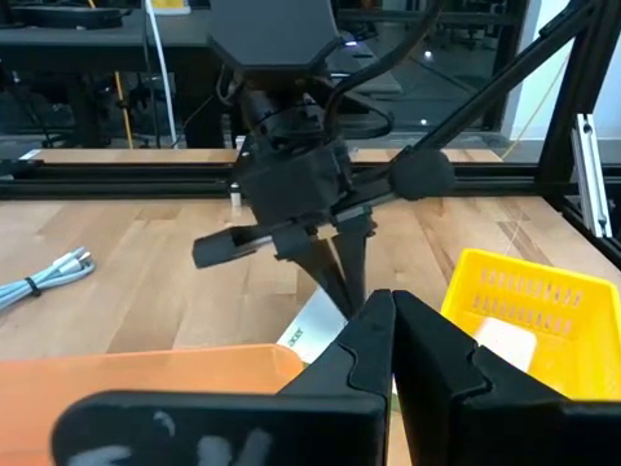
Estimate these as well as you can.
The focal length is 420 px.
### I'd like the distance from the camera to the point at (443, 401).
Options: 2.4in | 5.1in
2.4in

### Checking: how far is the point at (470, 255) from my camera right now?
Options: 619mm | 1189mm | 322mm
322mm

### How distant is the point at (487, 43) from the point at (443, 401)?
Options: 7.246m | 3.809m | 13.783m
3.809m

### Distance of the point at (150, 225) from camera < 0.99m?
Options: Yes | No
Yes

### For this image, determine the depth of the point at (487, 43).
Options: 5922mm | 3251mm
3251mm

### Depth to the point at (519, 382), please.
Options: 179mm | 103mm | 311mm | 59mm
59mm

